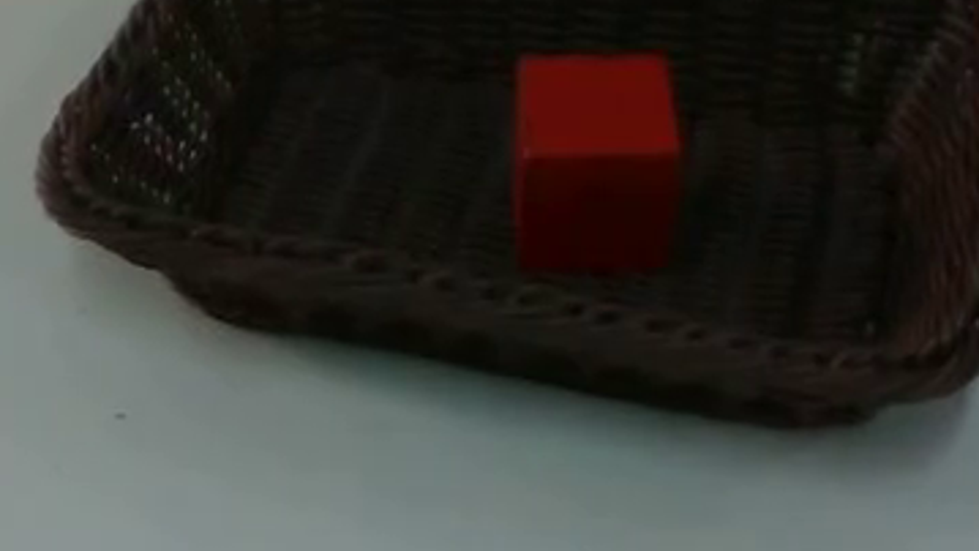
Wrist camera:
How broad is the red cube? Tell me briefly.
1.9 in

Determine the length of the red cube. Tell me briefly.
I'd say 2.7 in.

